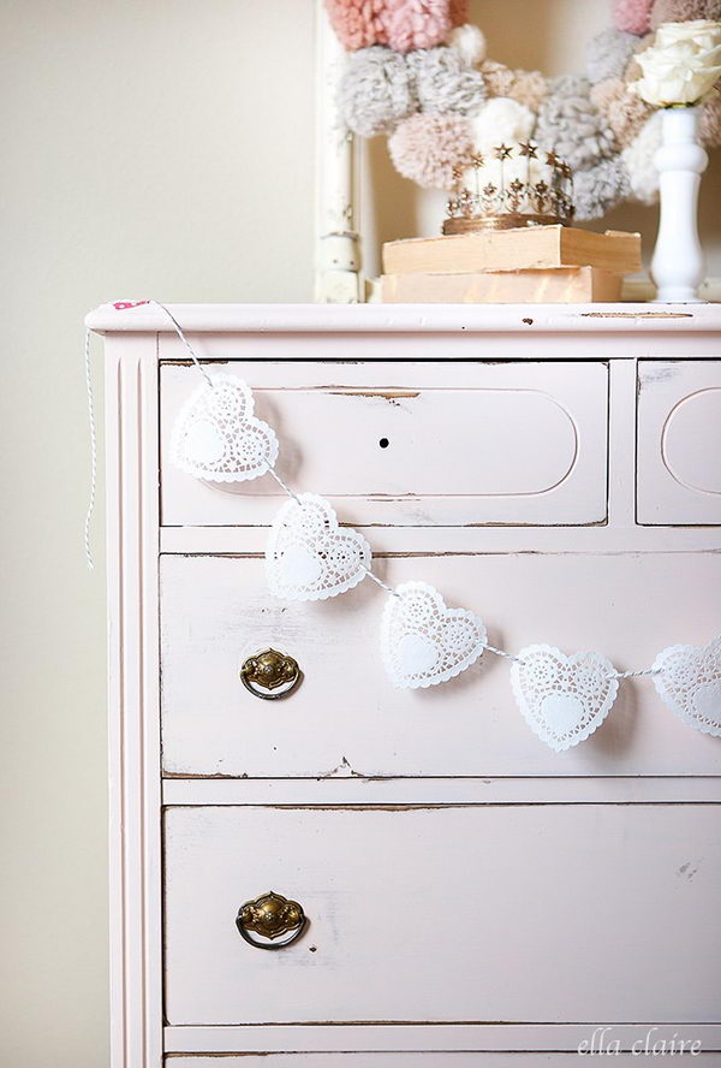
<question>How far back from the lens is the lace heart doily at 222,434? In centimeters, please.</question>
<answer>135.0 centimeters</answer>
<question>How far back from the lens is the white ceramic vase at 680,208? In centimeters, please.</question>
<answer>158.3 centimeters</answer>
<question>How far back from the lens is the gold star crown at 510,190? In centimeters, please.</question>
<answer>159.0 centimeters</answer>
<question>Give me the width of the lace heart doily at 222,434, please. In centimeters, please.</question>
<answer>9.1 centimeters</answer>
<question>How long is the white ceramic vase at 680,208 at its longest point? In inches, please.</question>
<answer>7.7 inches</answer>
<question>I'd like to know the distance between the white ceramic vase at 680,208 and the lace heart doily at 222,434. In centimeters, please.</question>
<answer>56.0 centimeters</answer>
